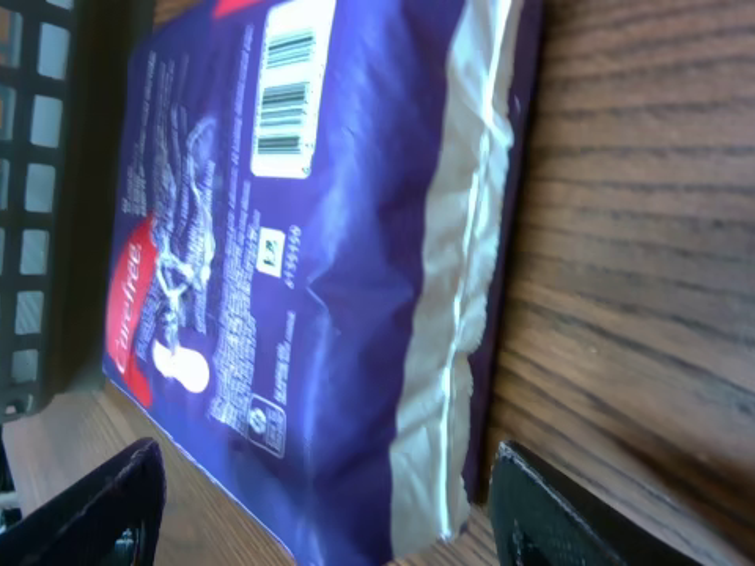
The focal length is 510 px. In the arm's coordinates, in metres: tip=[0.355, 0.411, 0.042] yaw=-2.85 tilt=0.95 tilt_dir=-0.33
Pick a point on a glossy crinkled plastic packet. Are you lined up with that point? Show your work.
Glossy crinkled plastic packet: at (326, 112)
Where the gripper would land, going straight down: (323, 468)
Offset right in the image ≈ 0.006 m
Offset up in the image ≈ 0.064 m
Image right, in the arm's axes = (cos(yaw), sin(yaw)) = (cos(-2.85), sin(-2.85)) = (-0.958, -0.287)
Image up, in the arm's axes = (-sin(yaw), cos(yaw)) = (0.287, -0.958)
Move = offset right × image right + offset up × image up = 0.006 × (-0.958, -0.287) + 0.064 × (0.287, -0.958) = (0.013, -0.063) m
Target = tip + move = (0.355, 0.411) + (0.013, -0.063) = (0.368, 0.348) m
Length of the move = √(0.013² + (-0.063)²) = 0.064 m
Lined up (within 0.02 m)? 0.064 ≥ 0.02, so no
